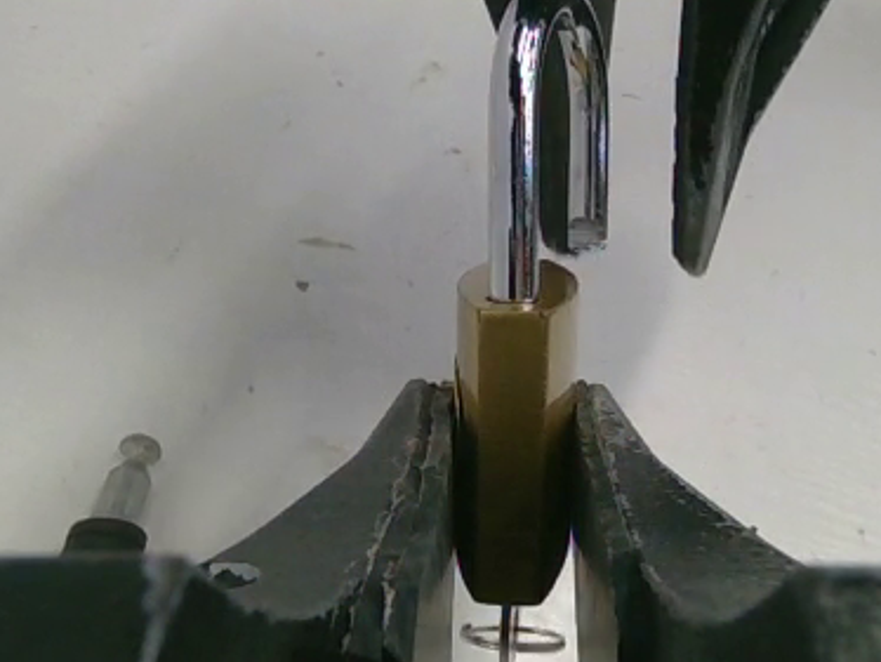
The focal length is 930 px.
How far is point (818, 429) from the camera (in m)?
0.255
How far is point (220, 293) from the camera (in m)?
0.251
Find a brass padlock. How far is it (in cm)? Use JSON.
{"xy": [514, 333], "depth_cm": 11.4}
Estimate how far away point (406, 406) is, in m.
0.132
